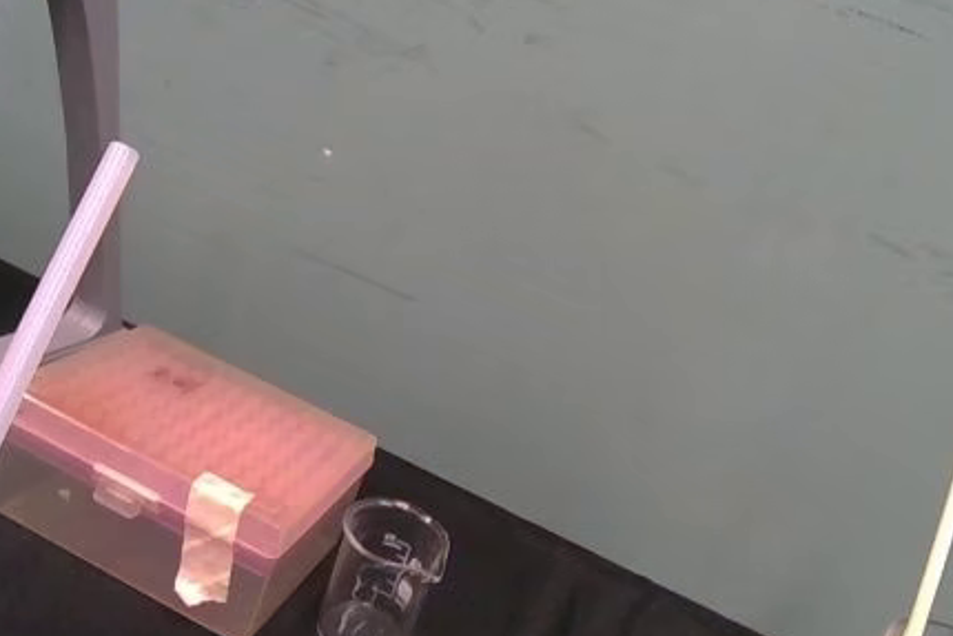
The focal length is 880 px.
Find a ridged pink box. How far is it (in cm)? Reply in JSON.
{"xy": [185, 475], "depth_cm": 29.4}
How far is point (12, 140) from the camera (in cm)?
79.3
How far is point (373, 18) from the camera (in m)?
0.660
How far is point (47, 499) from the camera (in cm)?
31.0
